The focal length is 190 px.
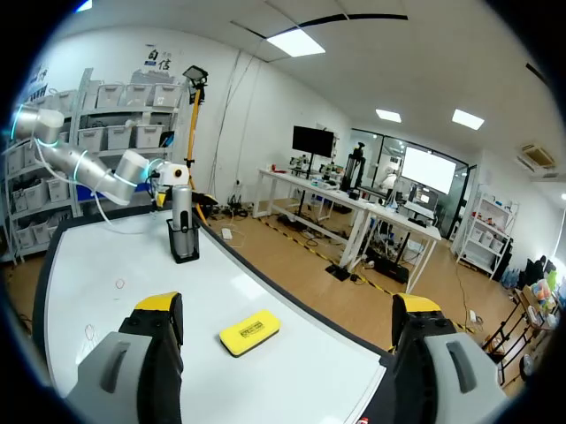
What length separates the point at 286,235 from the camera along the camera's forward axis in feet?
8.161

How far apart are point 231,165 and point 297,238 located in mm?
1535

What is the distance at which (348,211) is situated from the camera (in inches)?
165.86

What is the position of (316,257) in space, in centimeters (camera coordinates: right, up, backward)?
(33.0, -47.6, -209.3)

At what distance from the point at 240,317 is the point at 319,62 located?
3.463m

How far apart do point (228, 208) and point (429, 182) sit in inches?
107.46

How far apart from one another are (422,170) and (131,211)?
236.8 cm

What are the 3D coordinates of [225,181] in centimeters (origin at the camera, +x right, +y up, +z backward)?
(-98.1, 55.3, -282.9)

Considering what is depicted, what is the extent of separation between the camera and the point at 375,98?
3098mm

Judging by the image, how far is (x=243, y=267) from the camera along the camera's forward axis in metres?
0.475

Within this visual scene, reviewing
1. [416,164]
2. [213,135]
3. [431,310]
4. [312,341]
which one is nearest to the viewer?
[431,310]

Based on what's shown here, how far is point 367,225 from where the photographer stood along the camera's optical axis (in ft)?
5.695

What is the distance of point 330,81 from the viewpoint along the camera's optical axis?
116.88 inches

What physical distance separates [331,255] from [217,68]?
3.053 meters

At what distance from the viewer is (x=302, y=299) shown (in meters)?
1.433

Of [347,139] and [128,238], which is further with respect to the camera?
[347,139]

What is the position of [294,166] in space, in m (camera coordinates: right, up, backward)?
(0.113, 0.854, -3.127)

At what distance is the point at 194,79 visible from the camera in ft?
4.168

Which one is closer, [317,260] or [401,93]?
[317,260]

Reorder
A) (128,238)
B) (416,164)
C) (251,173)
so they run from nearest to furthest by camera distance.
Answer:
(128,238) → (416,164) → (251,173)

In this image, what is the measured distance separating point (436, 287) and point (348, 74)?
11.971ft

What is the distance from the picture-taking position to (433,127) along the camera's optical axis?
10.290ft

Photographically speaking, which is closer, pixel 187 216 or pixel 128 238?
pixel 187 216
